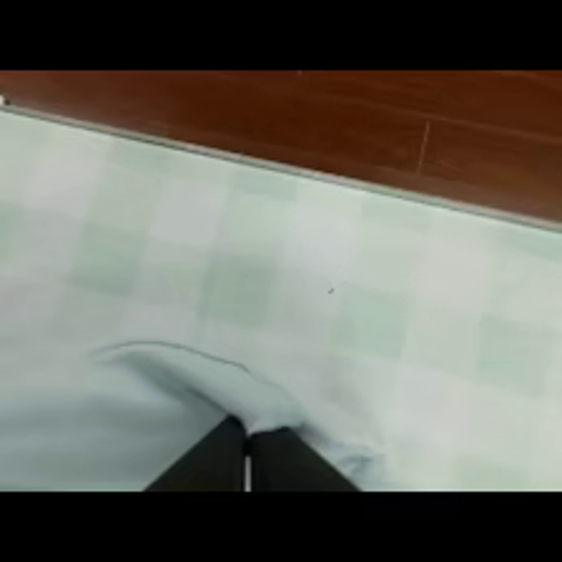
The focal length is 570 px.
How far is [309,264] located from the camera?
338mm

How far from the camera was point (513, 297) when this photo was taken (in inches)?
12.92

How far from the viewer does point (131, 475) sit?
0.30 m

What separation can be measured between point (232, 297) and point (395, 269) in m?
0.10

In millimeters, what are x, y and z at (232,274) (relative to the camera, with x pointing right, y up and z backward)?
(-7, 23, -339)

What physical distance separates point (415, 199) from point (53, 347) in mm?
227

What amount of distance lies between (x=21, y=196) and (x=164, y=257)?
95mm

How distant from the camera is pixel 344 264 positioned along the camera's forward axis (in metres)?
0.34

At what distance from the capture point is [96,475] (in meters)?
0.31

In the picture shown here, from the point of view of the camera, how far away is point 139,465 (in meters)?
0.30

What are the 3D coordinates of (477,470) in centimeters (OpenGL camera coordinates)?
(12.3, -8.3, -30.2)

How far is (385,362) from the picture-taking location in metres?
0.32

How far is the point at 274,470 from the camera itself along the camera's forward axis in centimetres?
14.7

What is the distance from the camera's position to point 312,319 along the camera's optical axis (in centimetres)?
33.0

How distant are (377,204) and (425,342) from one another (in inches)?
3.41

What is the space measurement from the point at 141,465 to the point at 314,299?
0.436 ft

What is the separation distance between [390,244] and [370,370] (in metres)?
0.08

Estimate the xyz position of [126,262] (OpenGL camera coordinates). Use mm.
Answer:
(-69, 30, -338)
